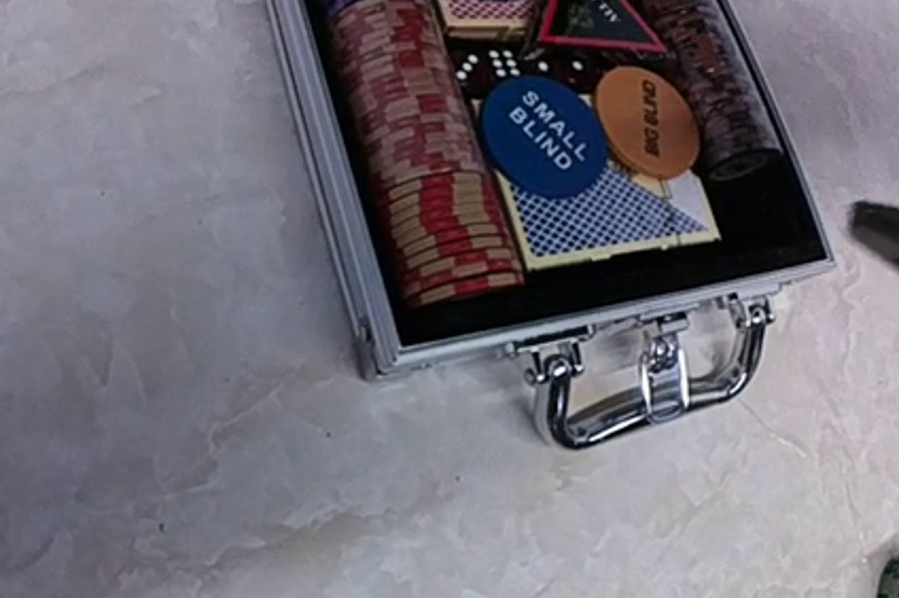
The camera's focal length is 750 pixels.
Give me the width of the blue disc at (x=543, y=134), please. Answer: 47 mm
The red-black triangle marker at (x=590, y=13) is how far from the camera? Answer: 259 mm
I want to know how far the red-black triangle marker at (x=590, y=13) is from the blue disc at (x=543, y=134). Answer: 63 mm
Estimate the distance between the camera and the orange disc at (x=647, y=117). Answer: 264 mm
